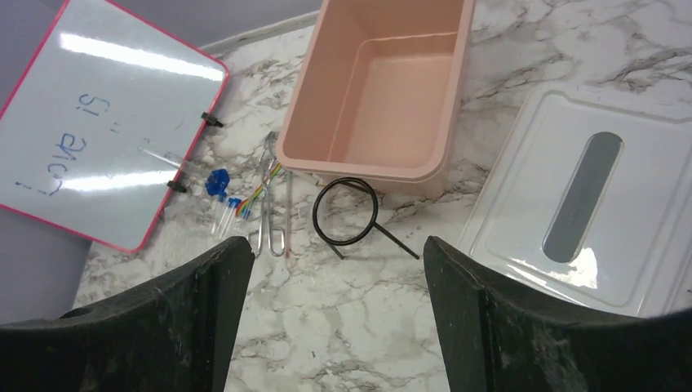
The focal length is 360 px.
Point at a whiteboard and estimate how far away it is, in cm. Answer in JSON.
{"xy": [118, 87], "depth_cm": 66.1}
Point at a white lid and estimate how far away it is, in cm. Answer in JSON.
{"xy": [578, 228], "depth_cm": 40.2}
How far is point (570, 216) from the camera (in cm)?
40.9
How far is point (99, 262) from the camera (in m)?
0.751
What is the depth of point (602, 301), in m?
0.374
